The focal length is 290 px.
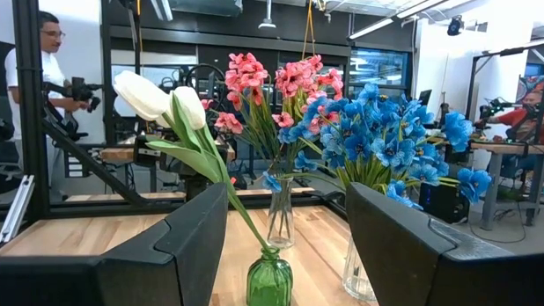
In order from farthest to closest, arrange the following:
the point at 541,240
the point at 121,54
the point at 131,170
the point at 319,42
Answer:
the point at 319,42
the point at 121,54
the point at 541,240
the point at 131,170

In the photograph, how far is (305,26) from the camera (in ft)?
14.91

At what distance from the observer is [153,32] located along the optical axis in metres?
3.95

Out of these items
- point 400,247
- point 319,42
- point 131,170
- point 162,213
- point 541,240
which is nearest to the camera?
point 400,247

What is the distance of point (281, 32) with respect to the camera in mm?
4447

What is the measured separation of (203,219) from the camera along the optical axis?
0.248 feet

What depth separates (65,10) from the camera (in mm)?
2543

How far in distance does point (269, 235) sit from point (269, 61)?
13.700ft

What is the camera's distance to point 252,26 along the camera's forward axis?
432.6cm

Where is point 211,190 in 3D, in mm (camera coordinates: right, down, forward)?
(-20, 13, 97)

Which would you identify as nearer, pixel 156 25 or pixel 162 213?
pixel 162 213

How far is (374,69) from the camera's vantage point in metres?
4.85

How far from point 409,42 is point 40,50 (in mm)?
5377

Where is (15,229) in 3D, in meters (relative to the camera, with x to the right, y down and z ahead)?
(-0.524, 0.157, 0.572)

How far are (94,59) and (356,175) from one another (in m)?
3.06

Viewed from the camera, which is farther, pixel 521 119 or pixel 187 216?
pixel 521 119

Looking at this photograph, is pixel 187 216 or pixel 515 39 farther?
pixel 515 39

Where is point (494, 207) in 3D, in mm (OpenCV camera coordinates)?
(2191, 533, 2852)

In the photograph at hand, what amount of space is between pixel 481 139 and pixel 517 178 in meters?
0.52

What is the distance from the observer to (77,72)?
2640 millimetres

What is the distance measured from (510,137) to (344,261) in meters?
3.55

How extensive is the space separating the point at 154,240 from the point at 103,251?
22.35 inches

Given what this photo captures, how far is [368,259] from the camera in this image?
3.56 inches
